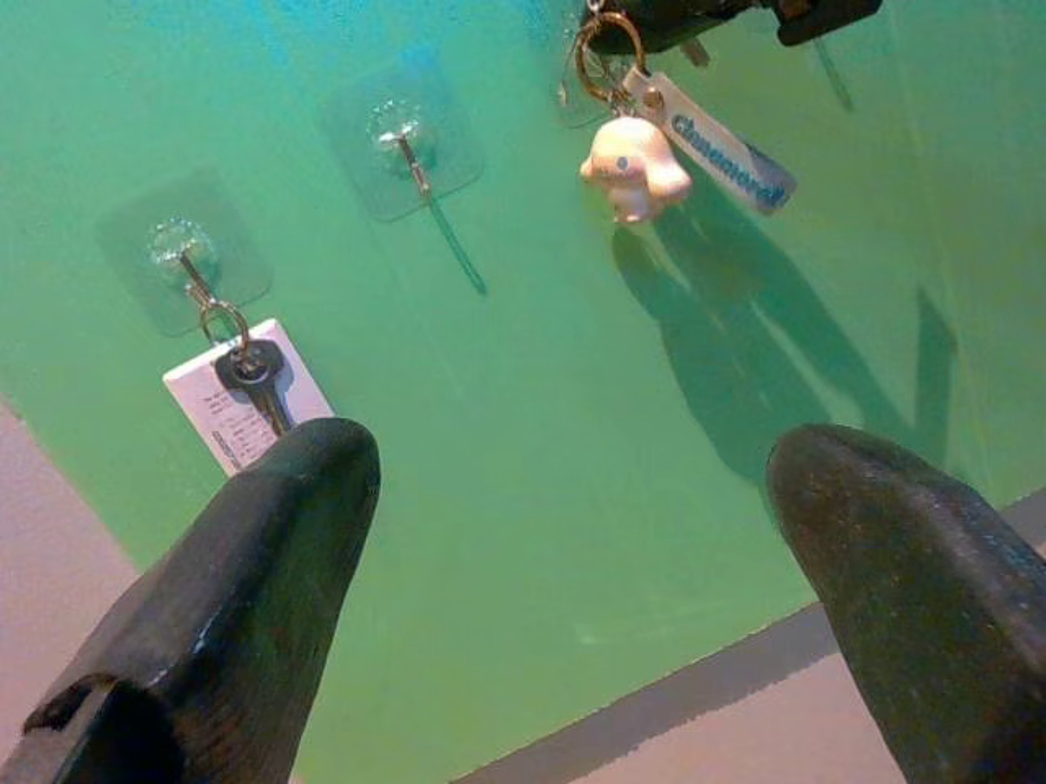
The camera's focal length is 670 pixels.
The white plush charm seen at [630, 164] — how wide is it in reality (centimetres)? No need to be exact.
It measures about 3 centimetres.
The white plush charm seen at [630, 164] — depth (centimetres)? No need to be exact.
Looks like 26 centimetres.
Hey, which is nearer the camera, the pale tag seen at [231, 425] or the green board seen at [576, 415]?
The pale tag.
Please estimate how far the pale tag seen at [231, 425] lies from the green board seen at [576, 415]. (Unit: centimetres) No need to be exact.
My estimate is 16 centimetres.
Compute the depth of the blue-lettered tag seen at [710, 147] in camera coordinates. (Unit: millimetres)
About 268 millimetres.
